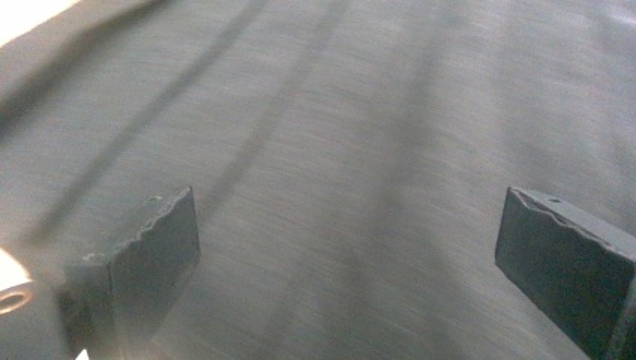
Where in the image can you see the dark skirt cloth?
(345, 173)

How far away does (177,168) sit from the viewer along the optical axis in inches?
7.24
